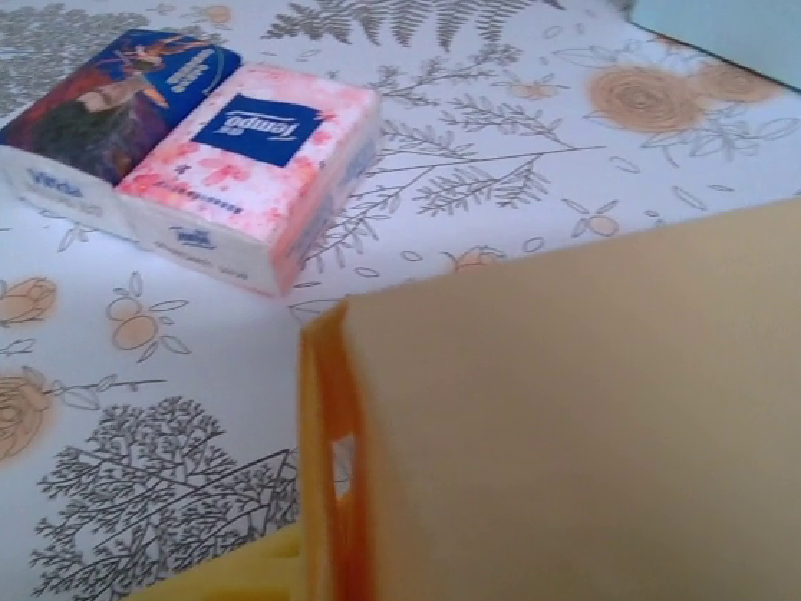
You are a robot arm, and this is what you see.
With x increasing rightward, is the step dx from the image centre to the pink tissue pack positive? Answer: no
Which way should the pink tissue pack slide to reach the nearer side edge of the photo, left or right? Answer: left
